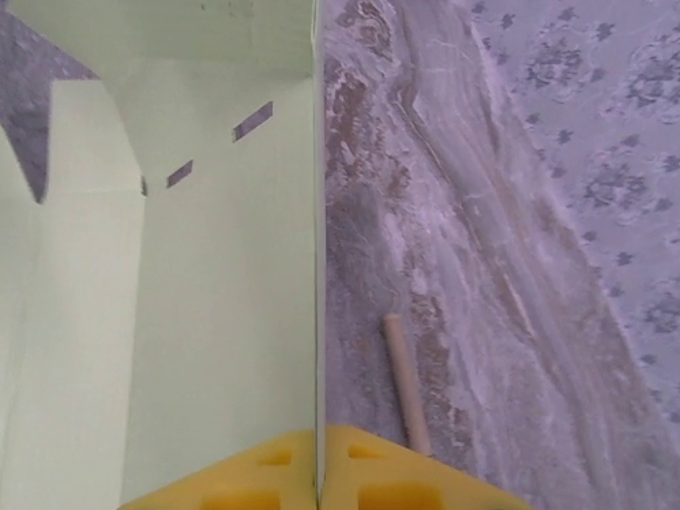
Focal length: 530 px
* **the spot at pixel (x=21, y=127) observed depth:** 23.4 centimeters
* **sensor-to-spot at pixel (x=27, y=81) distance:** 24.2 centimeters
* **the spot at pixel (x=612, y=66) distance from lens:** 42.9 centimeters
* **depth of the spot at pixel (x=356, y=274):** 31.5 centimeters
